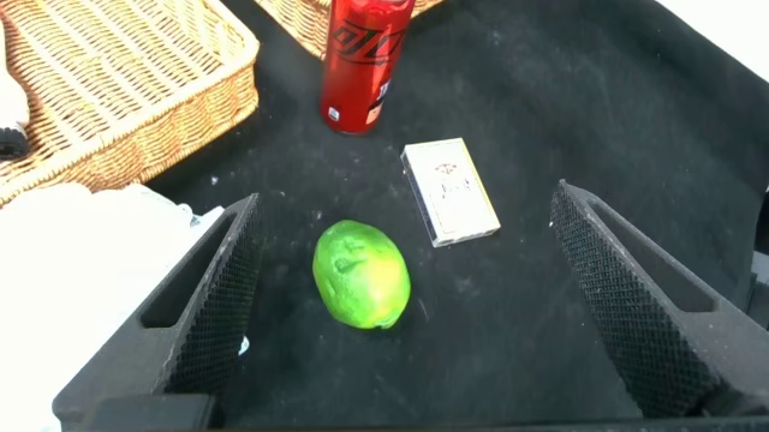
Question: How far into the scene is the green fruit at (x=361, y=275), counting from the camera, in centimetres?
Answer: Looking through the camera, the green fruit at (x=361, y=275) is about 25.5cm away.

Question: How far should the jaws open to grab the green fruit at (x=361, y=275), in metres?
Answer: Side to side, the width of the green fruit at (x=361, y=275) is about 0.065m.

